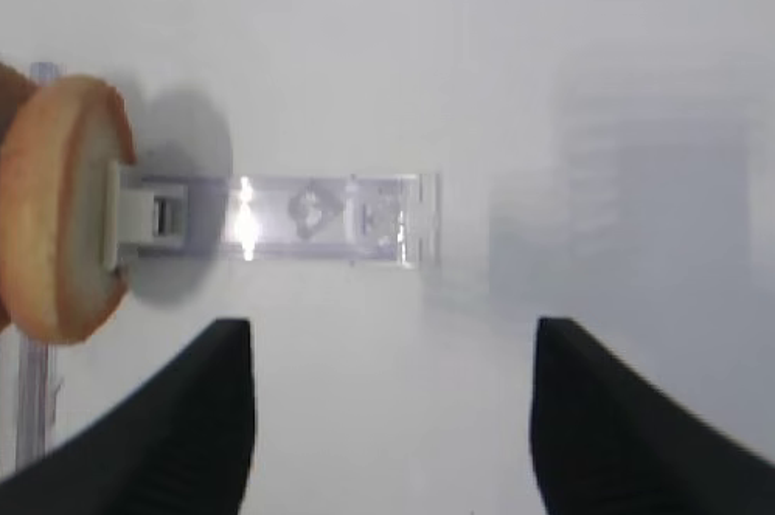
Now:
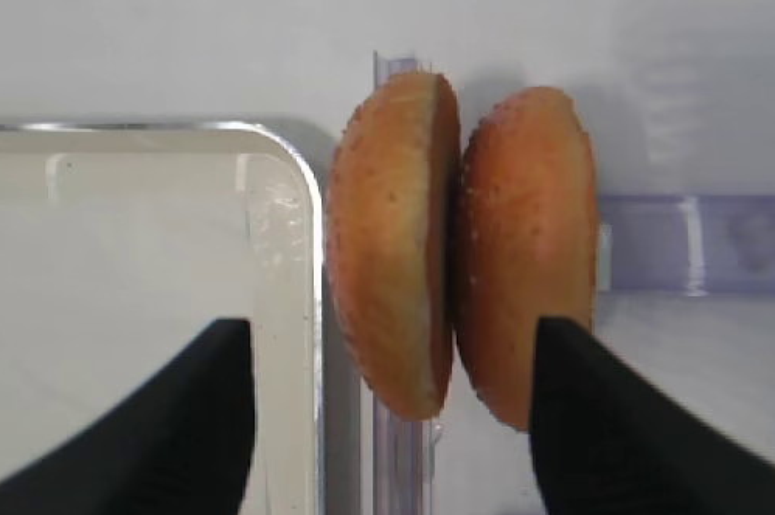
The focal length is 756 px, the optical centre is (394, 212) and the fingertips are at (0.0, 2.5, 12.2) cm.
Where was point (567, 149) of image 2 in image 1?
[59, 113]
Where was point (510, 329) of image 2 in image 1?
[2, 249]
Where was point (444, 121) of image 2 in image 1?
out of view
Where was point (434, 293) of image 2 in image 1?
out of view
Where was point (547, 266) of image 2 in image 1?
[26, 196]
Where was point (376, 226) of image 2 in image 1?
out of view
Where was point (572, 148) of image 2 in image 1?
[63, 113]
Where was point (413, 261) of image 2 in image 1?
out of view
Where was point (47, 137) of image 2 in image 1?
out of view
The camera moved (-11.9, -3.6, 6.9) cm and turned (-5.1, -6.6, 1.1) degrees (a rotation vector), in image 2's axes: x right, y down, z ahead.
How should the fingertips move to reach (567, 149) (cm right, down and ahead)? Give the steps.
In image 1: (59, 113)
Lens distortion: small
Without the rotation = (59, 113) rotated by (5.1, 6.6, -1.1) degrees = (152, 55)
Disparity in x = 152 − 567 = -415 px
Pixels from centre = 152 − 394 = -242 px
Depth = (focal length × move right − pixels from centre × move ahead) / disparity = (756 × (-11.9) − (-242) × 6.9) / (-415) = (-8996.4 − (-1669.8)) / (-415) = -7326.6 / (-415) = 17.7 cm
Right of the camera = (x − centre x) × depth / focal length = (567 − 394) × 17.7 / 756 = 4.1 cm
Down from the camera = (y − centre y) × depth / focal length = (149 − 212) × 17.7 / 756 = -1.5 cm
From the fingertips = (right, down, depth) − fingertips = (4.1, -1.5, 17.7) − (0.0, 2.5, 12.2) = (4.1, -4.0, 5.5) cm
Between the fingers? no
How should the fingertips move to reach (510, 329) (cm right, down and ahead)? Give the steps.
In image 1: (2, 249)
Lens distortion: small
Without the rotation = (2, 249) rotated by (5.1, 6.6, -1.1) degrees = (107, 188)
Disparity in x = 107 − 510 = -403 px
Pixels from centre = 107 − 394 = -287 px
Depth = (focal length × move right − pixels from centre × move ahead) / disparity = (756 × (-11.9) − (-287) × 6.9) / (-403) = (-8996.4 − (-1980.3)) / (-403) = -7016.1 / (-403) = 17.4 cm
Right of the camera = (x − centre x) × depth / focal length = (510 − 394) × 17.4 / 756 = 2.7 cm
Down from the camera = (y − centre y) × depth / focal length = (329 − 212) × 17.4 / 756 = 2.7 cm
From the fingertips = (right, down, depth) − fingertips = (2.7, 2.7, 17.4) − (0.0, 2.5, 12.2) = (2.7, 0.2, 5.2) cm
Between the fingers? no
